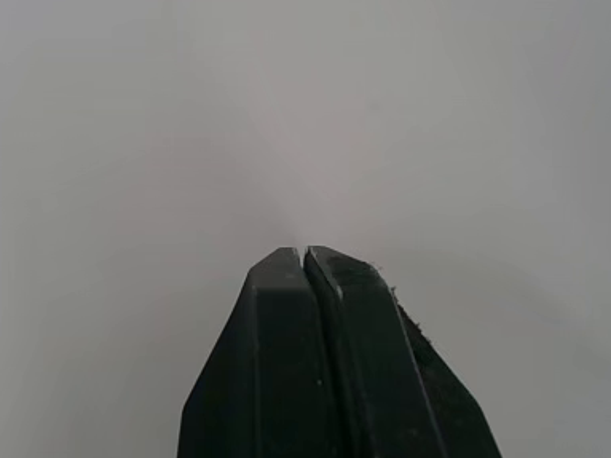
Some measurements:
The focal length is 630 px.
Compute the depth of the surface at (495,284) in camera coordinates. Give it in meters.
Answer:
0.112 m
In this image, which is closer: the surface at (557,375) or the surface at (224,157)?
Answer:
the surface at (557,375)
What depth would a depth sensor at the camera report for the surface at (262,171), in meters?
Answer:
0.128 m
